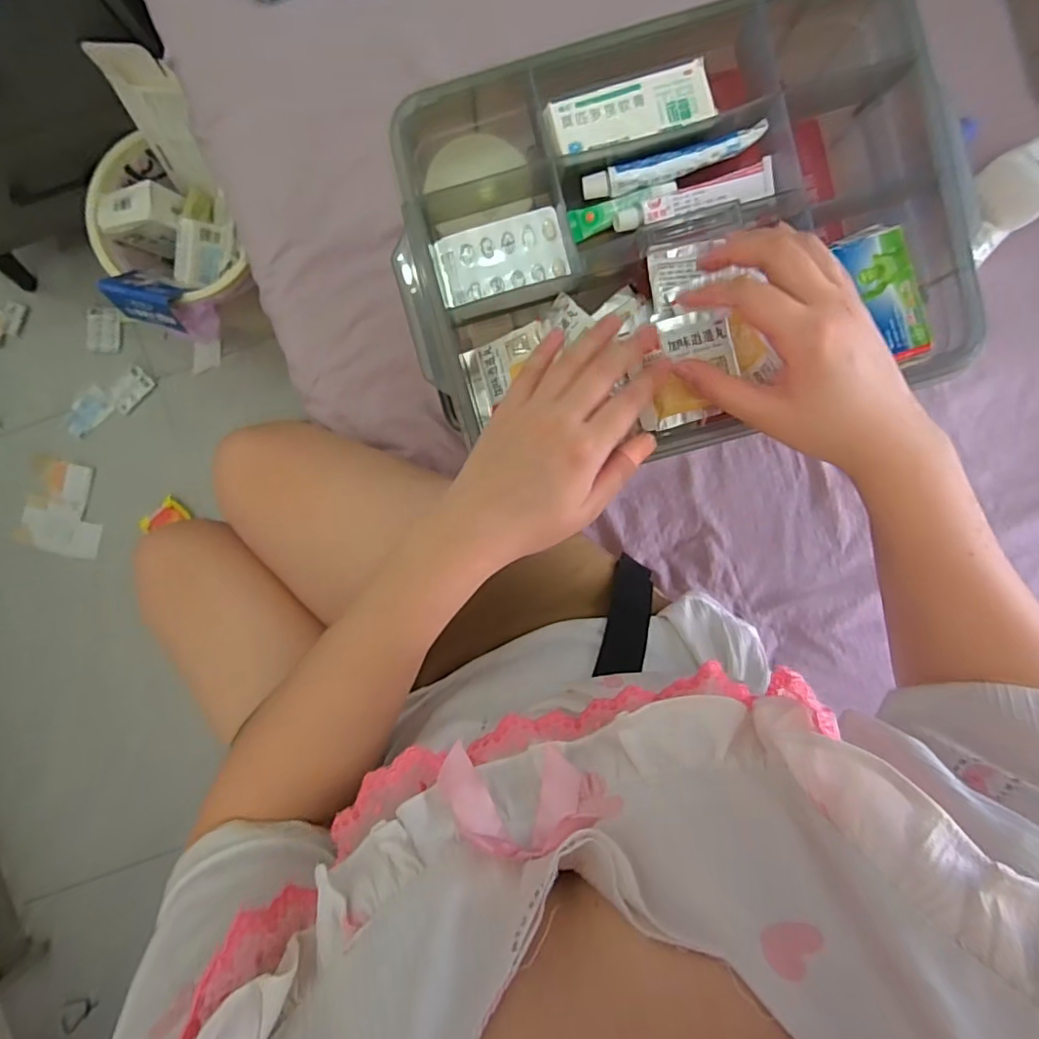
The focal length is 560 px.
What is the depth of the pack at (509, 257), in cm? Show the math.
Endpoints: (437, 277), (564, 240)
Actual size ≈ 9.1 cm
Size in the image = √((564 − 437)² + (277 − 240)²) = 132 px
Distance from the camera = focal length × actual size / size in the image = 560 × 9.1 / 132 = 38.6 cm
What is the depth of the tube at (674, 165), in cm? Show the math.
Endpoints: (581, 189), (767, 132)
Actual size ≈ 12.8 cm
Size in the image = √((767 − 581)² + (189 − 132)²) = 195 px
Distance from the camera = focal length × actual size / size in the image = 560 × 12.8 / 195 = 36.8 cm
